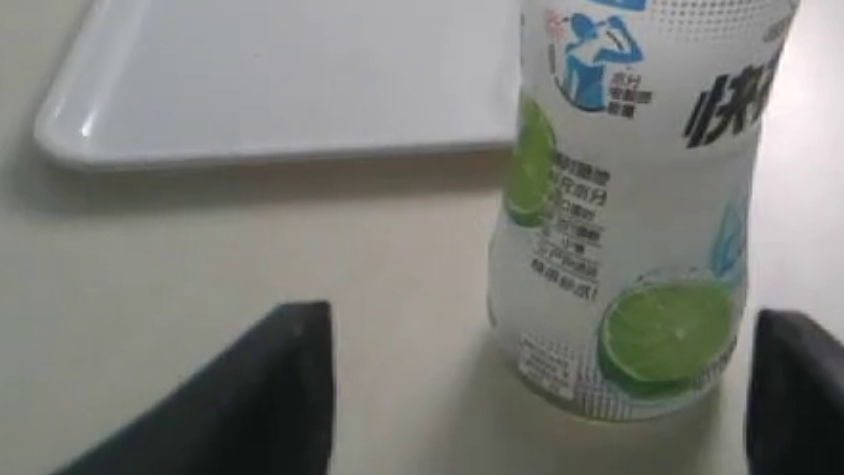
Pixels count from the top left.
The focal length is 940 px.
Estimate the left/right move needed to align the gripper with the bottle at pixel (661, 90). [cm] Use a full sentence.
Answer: The lateral move that lines the hand up with the bottle at pixel (661, 90) is 2.2 cm to the right.
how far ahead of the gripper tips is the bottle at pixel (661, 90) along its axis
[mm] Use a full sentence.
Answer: The approach-axis offset between the TCP and the bottle at pixel (661, 90) is 73 mm.
